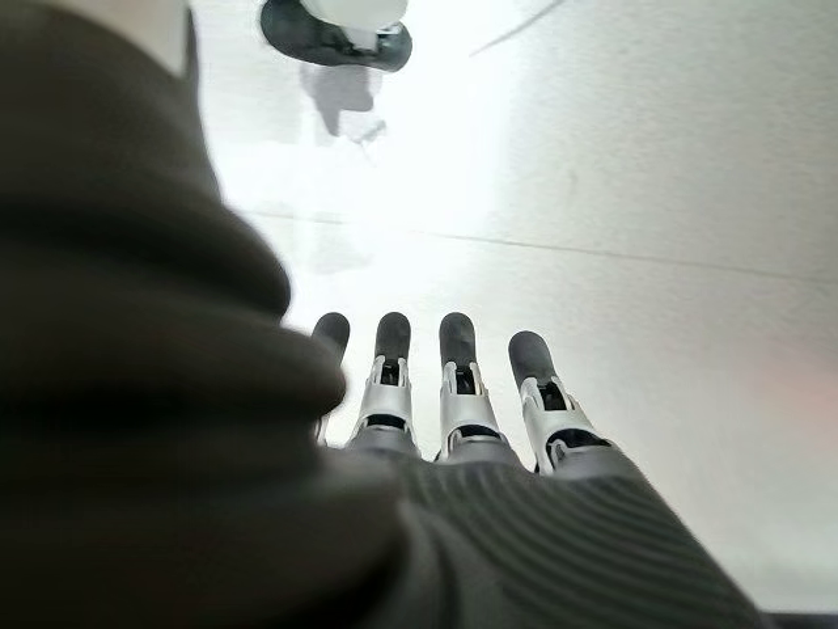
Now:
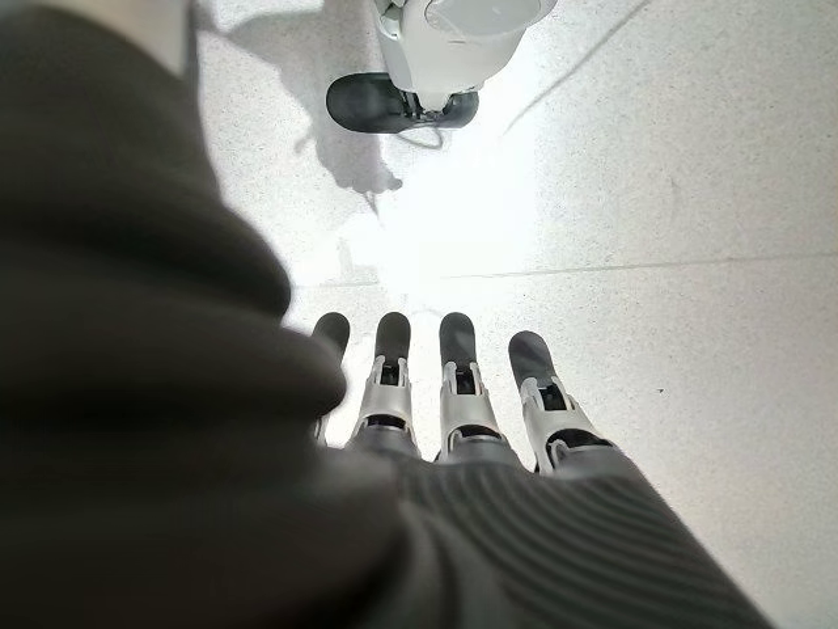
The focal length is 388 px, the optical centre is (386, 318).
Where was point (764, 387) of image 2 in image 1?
[614, 369]
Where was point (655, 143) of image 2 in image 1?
[566, 134]
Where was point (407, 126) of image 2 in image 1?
[341, 61]
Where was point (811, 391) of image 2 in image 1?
[652, 378]
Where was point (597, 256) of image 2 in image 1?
[499, 230]
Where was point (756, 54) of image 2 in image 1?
[670, 67]
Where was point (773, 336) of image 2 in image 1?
[629, 326]
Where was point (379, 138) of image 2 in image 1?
[309, 67]
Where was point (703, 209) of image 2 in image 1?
[595, 204]
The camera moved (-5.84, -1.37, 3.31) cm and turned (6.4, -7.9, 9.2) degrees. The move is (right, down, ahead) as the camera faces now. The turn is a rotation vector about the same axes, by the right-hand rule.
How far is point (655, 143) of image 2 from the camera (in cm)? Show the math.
Same point in image 1: (566, 134)
Lens distortion: small
With the camera's turn undone = (566, 134) rotated by (-6.4, 7.9, -9.2) degrees = (594, 143)
Parallax in x = 594 - 655 = -61 px
Pixels from centre = 594 - 386 = 208 px
Depth = (focal length * move right - pixels from centre * move ahead) / parallax = (388 * (-5.84) - 208 * 3.31) / (-61) = (-2265.92 - 688.48) / (-61) = -2954.4 / (-61) = 48.4 cm
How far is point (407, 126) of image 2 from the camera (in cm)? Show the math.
Same point in image 1: (341, 61)
Lens distortion: small
With the camera's turn undone = (341, 61) rotated by (-6.4, 7.9, -9.2) degrees = (362, 127)
Parallax in x = 362 - 407 = -45 px
Pixels from centre = 362 - 386 = -24 px
Depth = (focal length * move right - pixels from centre * move ahead) / parallax = (388 * (-5.84) - (-24) * 3.31) / (-45) = (-2265.92 - (-79.44)) / (-45) = -2186.48 / (-45) = 48.6 cm
